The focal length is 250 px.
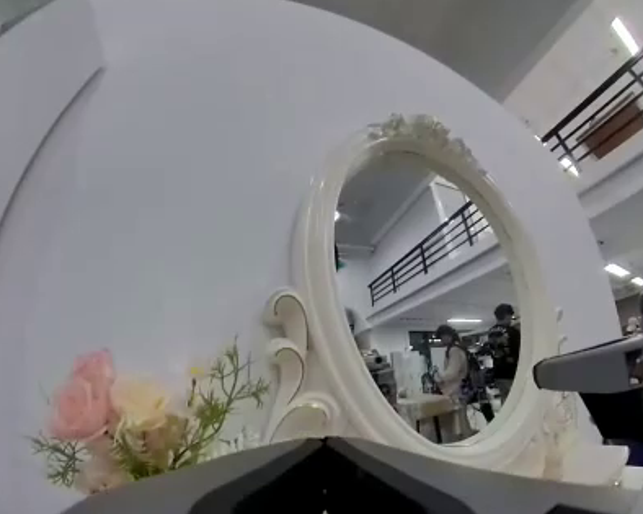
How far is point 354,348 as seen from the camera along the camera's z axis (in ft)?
0.921

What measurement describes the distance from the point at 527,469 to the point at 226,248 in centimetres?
62.5

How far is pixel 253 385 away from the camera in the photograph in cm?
16.0

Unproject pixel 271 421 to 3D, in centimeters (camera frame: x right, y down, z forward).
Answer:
(-5.8, 18.3, 23.3)

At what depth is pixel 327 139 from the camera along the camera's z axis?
475 mm

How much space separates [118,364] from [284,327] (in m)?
0.224

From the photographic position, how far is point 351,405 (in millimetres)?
246

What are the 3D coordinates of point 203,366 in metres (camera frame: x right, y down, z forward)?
(-0.080, 0.071, 0.144)

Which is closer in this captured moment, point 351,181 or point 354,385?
point 354,385

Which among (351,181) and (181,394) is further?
(351,181)

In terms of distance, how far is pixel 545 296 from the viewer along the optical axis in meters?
0.438

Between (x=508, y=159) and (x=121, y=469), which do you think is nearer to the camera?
(x=121, y=469)

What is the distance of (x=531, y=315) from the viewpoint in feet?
1.417

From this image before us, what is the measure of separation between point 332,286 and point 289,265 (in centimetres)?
6.7

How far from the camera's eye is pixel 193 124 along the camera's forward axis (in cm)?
43.9

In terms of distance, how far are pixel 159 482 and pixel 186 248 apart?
12.76 inches

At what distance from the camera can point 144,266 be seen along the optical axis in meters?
0.302

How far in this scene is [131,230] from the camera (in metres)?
0.322

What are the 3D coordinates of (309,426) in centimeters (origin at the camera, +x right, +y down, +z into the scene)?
(-1.4, 19.0, 23.4)

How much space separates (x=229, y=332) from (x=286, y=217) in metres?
0.187

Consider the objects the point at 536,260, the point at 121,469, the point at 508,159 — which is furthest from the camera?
the point at 508,159

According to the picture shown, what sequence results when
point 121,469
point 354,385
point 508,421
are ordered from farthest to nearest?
point 508,421, point 354,385, point 121,469

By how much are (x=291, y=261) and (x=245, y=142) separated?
258mm
